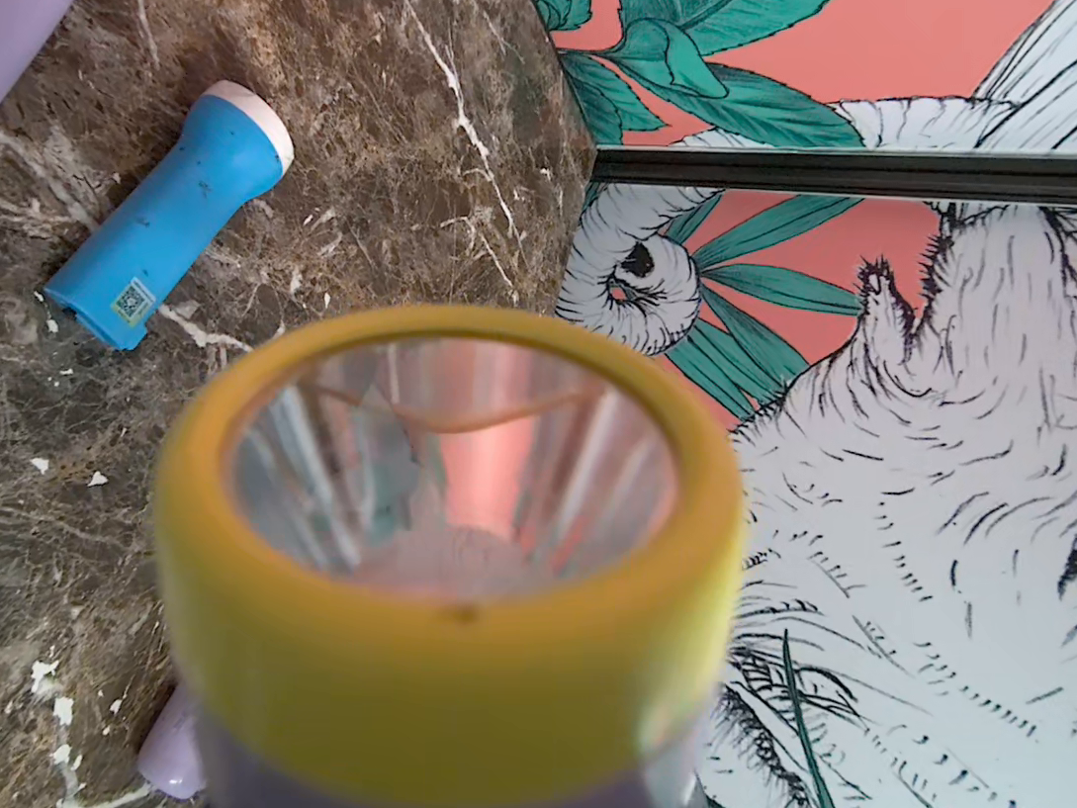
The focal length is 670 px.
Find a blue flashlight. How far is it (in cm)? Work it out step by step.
Location: (229, 157)
Edges: (86, 326), (267, 104)
Size in the image = sqrt((267 - 86)^2 + (326 - 104)^2) = 286 px
Physical size: about 11.6 cm
Distance = focal length * physical size / size in the image = 670 * 11.6 / 286 = 27.2 cm
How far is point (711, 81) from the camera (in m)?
0.687
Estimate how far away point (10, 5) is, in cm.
21.3
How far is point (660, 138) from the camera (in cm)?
80.1
